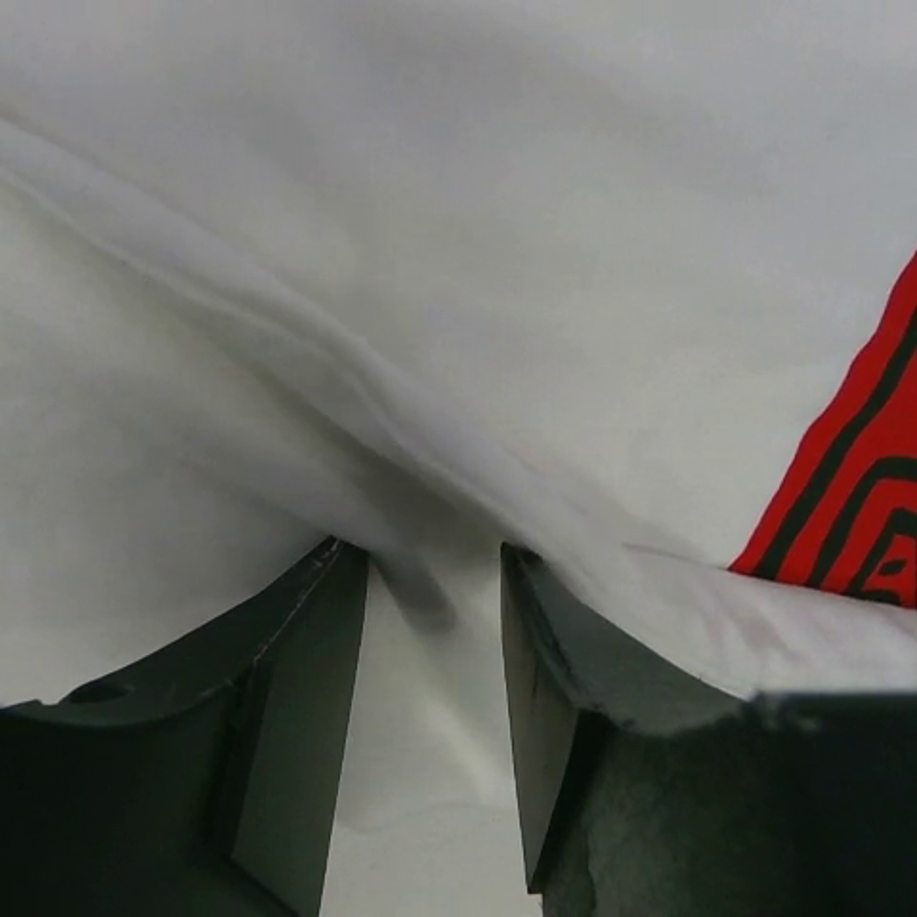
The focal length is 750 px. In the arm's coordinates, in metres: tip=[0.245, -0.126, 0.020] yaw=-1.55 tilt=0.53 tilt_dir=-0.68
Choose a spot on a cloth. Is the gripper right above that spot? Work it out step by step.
Cloth: pixel (673, 297)
Where the gripper would land: (421, 539)
Error right in the picture ≈ 0.053 m
Error up in the picture ≈ 0.046 m
Picture right, in the arm's axes = (cos(yaw), sin(yaw)) = (cos(-1.55), sin(-1.55)) = (0.021, -1.000)
Picture up, in the arm's axes = (-sin(yaw), cos(yaw)) = (1.000, 0.021)
Move = error right × picture right + error up × picture up = 0.053 × (0.021, -1.000) + 0.046 × (1.000, 0.021) = (0.047, -0.052) m
Target = tip + move = (0.245, -0.126) + (0.047, -0.052) = (0.292, -0.178) m
Distance to move = √(0.047² + (-0.052)²) = 0.070 m
Lined up (within 0.02 m)? 0.070 ≥ 0.02, so no
